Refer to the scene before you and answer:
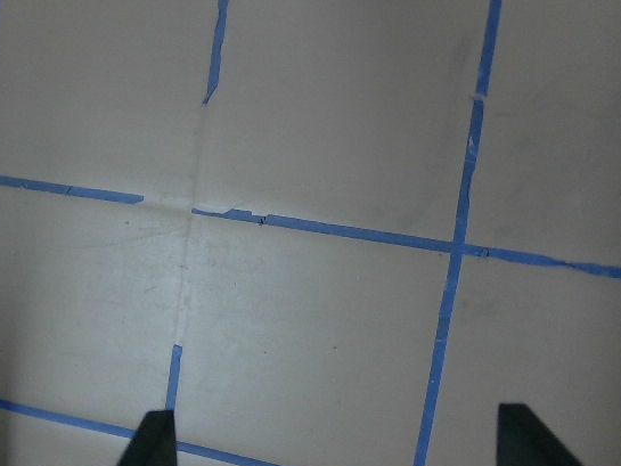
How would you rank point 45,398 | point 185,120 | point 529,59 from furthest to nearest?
point 45,398, point 185,120, point 529,59

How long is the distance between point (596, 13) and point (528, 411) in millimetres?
391

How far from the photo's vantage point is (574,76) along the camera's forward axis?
1.388 ft

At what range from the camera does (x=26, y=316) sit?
0.507m

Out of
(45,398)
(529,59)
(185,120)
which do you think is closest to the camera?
(529,59)

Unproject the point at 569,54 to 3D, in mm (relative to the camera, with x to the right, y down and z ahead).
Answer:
(204, -142, 423)

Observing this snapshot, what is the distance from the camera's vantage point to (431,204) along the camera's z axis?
0.445m

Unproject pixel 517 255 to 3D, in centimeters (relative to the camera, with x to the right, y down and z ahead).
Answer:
(16.9, 1.9, 43.7)

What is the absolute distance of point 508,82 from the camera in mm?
431

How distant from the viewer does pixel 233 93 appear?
46.5cm

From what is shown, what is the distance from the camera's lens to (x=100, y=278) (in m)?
0.493

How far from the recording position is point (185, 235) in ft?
1.570

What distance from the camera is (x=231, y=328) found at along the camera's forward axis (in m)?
0.477

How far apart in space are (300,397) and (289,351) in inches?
1.64

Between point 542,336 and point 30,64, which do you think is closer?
point 542,336

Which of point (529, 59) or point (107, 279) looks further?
point (107, 279)

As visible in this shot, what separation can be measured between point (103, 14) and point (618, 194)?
0.469 m

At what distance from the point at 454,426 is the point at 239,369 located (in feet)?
0.629

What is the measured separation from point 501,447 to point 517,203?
1.061 feet

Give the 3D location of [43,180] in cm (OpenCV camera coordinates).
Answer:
(-25.5, -5.0, 49.7)

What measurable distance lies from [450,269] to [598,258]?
11.5 centimetres

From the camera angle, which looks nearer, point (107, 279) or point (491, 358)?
point (491, 358)

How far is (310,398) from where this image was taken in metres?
0.470
